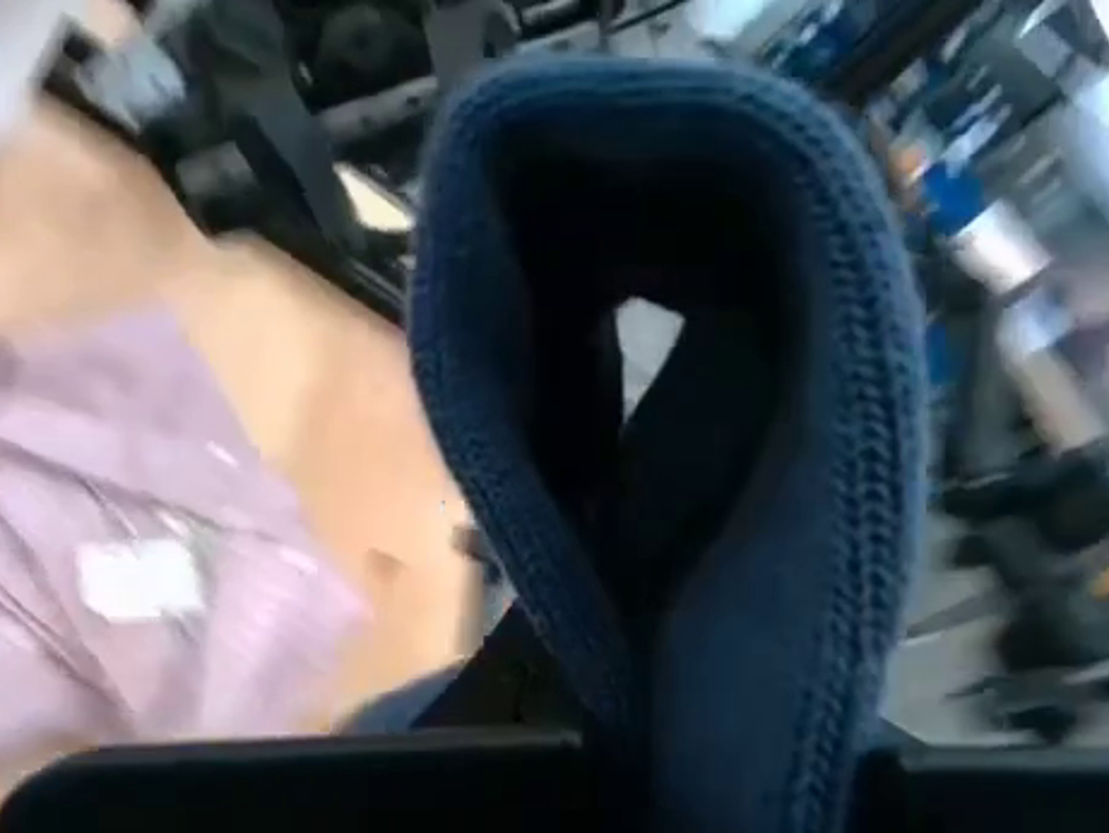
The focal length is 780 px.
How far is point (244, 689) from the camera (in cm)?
41.3
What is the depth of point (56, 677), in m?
0.368
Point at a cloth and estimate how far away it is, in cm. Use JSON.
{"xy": [18, 461], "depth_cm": 39.0}
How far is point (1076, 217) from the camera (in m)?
4.468
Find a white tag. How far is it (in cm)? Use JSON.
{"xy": [140, 579], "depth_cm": 41.0}
